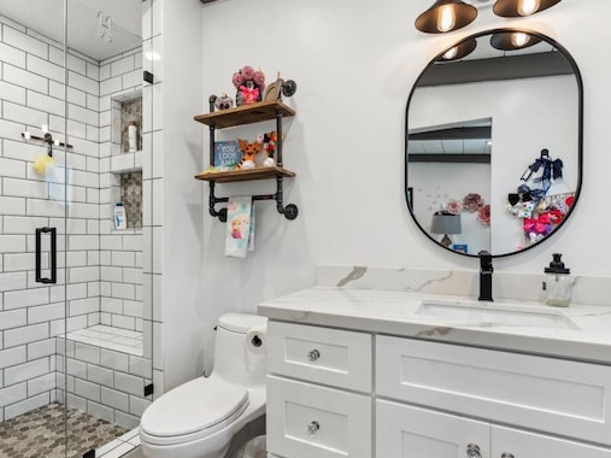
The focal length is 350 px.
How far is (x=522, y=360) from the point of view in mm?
914

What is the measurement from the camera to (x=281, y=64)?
185 centimetres

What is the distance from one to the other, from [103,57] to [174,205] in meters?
1.17

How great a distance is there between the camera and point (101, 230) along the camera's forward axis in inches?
81.3

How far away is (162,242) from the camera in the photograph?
1.75 m

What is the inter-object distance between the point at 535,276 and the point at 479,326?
0.60 m

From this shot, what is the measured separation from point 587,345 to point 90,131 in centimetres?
257

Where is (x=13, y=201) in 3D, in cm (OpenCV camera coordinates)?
(-160, -15, 179)

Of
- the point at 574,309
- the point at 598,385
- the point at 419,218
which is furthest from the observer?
the point at 419,218

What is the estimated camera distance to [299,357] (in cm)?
115

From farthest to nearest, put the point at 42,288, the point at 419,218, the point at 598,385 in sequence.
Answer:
the point at 42,288 → the point at 419,218 → the point at 598,385

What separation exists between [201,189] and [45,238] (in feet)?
2.83

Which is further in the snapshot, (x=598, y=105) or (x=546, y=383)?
(x=598, y=105)

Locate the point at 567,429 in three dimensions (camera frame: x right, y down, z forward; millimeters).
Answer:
(622, 482, 874)

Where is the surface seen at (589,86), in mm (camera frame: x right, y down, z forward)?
(1041, -525, 1383)

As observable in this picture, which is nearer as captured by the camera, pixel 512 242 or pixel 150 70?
pixel 512 242

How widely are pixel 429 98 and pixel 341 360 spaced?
46.2 inches

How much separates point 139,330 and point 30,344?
61 cm

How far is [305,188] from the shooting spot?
1791 millimetres

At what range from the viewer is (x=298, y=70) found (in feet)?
5.95

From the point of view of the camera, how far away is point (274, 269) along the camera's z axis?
185cm

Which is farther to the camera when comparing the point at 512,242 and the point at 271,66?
the point at 271,66

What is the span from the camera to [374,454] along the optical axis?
1.04 metres
